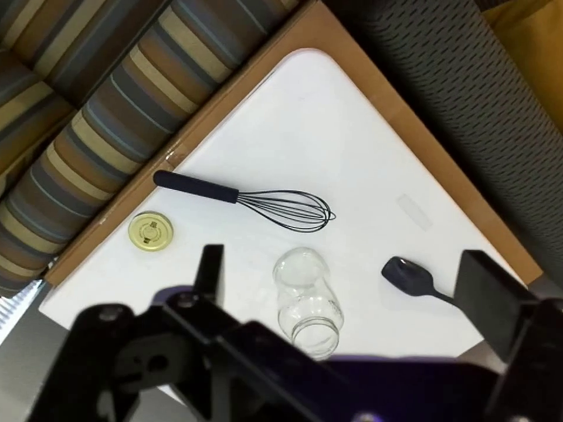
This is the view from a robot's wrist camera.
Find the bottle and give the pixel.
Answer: <308, 302>
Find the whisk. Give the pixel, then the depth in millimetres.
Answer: <224, 192>, 614 mm
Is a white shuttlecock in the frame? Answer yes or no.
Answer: No
